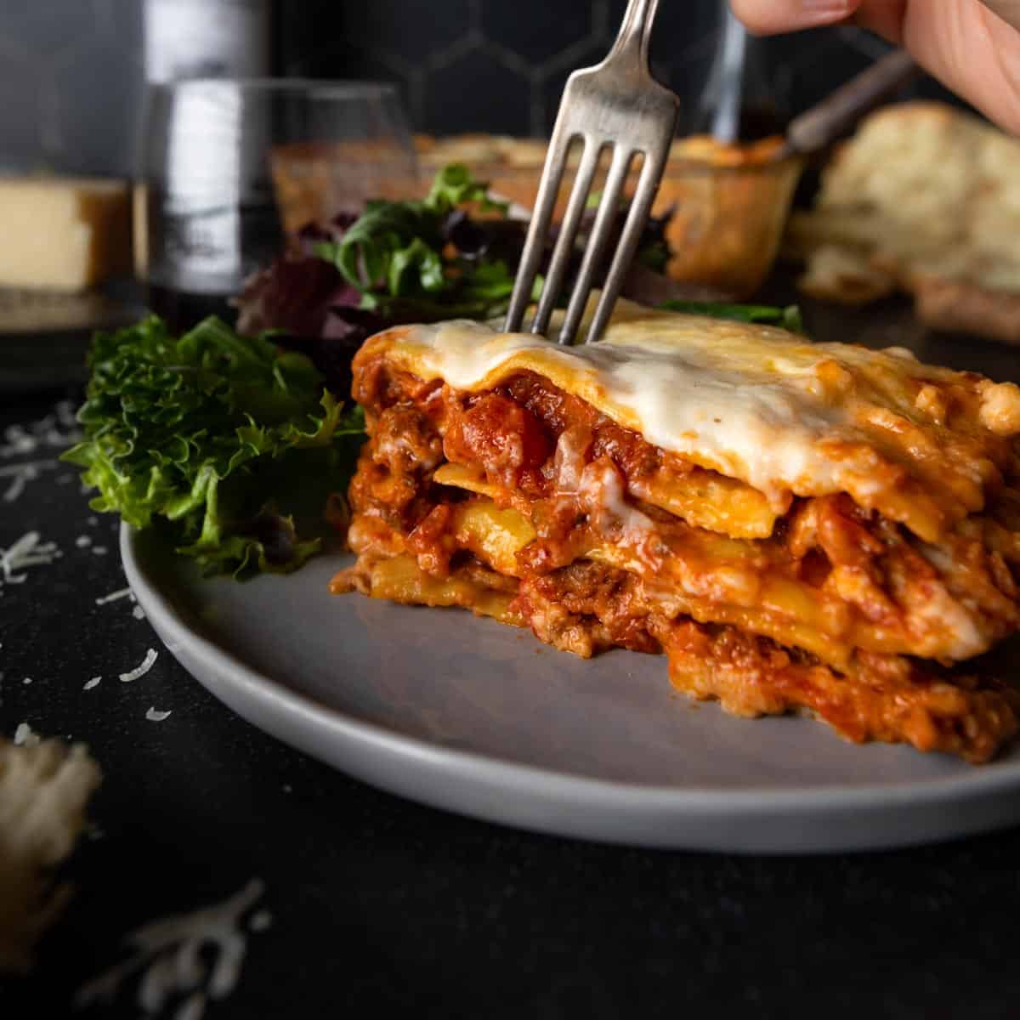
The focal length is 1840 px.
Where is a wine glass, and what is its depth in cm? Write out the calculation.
Pixel: (254, 177)
Opposite edges: (136, 246), (397, 93)
Span in pixels = sqrt((397 - 136)**2 + (246 - 93)**2) = 303 px
Actual span ~ 9.2 cm
Distance from the camera = focal length * actual span / span in pixels = 1840 * 9.2 / 303 = 55.9 cm
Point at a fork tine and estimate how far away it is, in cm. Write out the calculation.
Pixel: (539, 224)
Opposite edges: (512, 331), (563, 124)
Span in pixels = sqrt((563 - 512)**2 + (331 - 124)**2) = 213 px
Actual span ~ 4.9 cm
Distance from the camera = focal length * actual span / span in pixels = 1840 * 4.9 / 213 = 42.3 cm
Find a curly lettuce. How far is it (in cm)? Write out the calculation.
Pixel: (212, 443)
Opposite edges: (90, 379), (325, 500)
Span in pixels = sqrt((325 - 90)**2 + (500 - 379)**2) = 264 px
Actual span ~ 6.3 cm
Distance from the camera = focal length * actual span / span in pixels = 1840 * 6.3 / 264 = 43.9 cm
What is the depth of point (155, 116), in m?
0.562
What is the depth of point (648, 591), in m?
0.380
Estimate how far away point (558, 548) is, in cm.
38.6
